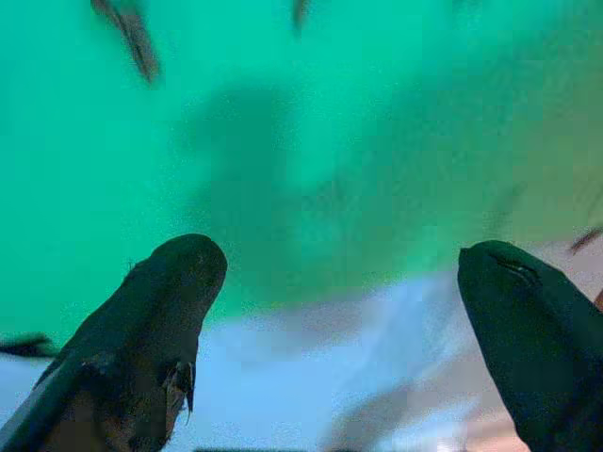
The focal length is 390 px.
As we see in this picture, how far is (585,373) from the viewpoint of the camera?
62 millimetres

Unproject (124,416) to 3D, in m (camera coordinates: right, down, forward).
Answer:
(-0.028, 0.030, 0.059)

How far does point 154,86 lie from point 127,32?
26mm

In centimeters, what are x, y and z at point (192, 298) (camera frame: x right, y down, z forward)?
(-2.4, 1.6, 8.2)

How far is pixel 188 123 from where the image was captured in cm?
19.5

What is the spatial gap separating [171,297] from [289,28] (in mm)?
147

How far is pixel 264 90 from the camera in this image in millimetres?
193

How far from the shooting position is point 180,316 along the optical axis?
7.5 cm

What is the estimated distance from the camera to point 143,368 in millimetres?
62

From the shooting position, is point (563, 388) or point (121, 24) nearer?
point (563, 388)

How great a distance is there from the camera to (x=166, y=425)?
0.226 ft

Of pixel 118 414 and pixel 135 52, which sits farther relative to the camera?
pixel 135 52

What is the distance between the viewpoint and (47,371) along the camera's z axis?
0.059 metres

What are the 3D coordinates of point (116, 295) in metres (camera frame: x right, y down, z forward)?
(-0.035, 0.013, 0.071)

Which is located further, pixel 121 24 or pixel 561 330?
pixel 121 24

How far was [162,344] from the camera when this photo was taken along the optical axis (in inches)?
2.64

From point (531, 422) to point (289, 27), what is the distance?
0.172 meters

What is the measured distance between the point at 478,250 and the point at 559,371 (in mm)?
35

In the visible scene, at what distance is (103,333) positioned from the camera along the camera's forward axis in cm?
6.1
